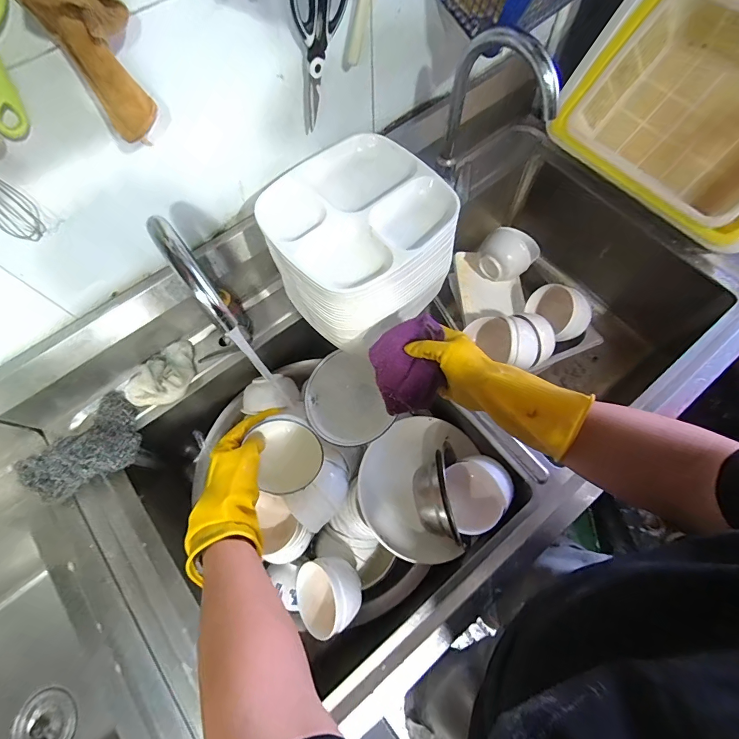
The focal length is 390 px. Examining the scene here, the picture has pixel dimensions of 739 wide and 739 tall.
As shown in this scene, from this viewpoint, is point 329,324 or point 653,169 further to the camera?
point 653,169

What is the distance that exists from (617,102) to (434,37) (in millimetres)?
365

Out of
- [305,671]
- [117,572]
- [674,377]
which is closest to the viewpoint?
[305,671]

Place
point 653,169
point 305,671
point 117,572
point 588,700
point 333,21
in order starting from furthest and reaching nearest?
point 653,169, point 117,572, point 333,21, point 305,671, point 588,700

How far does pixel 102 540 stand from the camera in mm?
590

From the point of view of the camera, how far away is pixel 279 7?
466mm

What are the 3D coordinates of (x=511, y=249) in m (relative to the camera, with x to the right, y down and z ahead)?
(0.298, -0.252, 0.809)

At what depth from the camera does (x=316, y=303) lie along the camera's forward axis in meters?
0.57

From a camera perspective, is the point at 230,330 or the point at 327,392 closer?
the point at 230,330

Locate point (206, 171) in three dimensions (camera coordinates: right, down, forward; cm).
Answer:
(-23.9, -29.2, 56.8)

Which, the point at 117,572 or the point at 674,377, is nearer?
the point at 117,572

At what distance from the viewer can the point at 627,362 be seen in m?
0.90

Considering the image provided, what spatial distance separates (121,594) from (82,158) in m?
0.58

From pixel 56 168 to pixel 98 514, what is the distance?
1.605 feet

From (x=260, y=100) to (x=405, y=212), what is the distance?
255 millimetres

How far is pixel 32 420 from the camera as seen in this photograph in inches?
24.70

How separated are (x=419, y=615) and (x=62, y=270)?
0.69 metres

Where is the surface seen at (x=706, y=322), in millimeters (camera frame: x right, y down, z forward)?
(669, -93, 764)

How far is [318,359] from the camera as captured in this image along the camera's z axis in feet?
2.72

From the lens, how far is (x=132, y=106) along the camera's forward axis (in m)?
0.39

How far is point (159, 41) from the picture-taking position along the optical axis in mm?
424

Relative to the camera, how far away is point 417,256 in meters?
0.55

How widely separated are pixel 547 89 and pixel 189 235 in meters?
0.56
